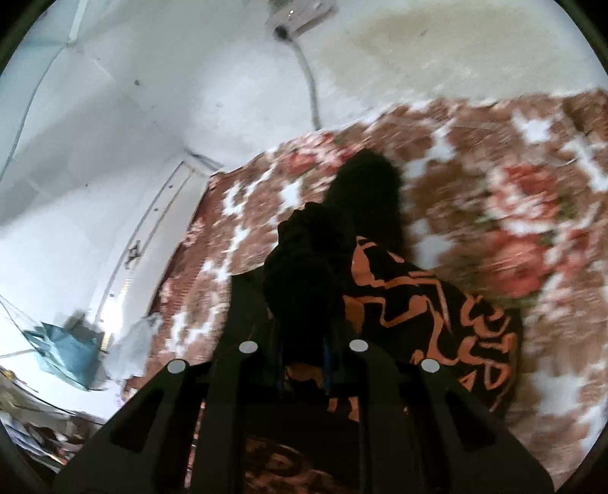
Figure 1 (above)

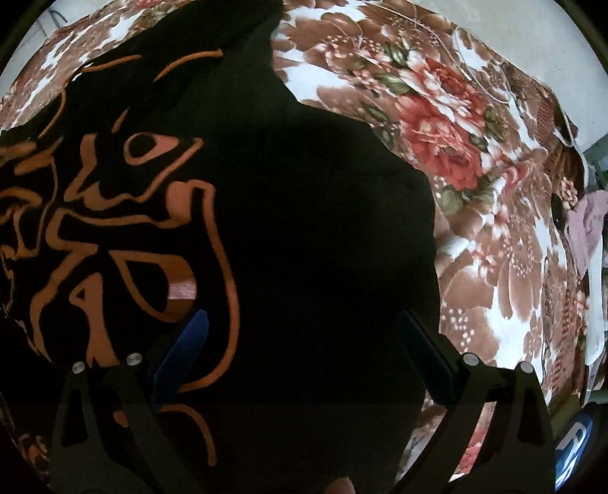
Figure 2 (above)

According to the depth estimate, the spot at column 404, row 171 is 7 inches from the camera.
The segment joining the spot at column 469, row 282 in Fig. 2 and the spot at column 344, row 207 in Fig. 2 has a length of 6 inches.
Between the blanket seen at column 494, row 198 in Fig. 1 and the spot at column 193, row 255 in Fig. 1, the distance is 42 inches.
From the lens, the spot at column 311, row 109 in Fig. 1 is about 26 inches away.
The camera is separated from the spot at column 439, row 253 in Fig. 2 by 7 inches.
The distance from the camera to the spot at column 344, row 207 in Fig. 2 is 6 inches.
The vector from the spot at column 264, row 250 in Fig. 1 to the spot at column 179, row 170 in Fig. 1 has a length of 31 inches.
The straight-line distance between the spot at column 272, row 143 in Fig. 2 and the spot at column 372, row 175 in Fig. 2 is 3 inches.
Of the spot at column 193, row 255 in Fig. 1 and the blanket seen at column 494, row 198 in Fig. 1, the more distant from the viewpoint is the spot at column 193, row 255 in Fig. 1.
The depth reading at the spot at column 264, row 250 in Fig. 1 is 28 inches.
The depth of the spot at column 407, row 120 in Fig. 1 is 21 inches.
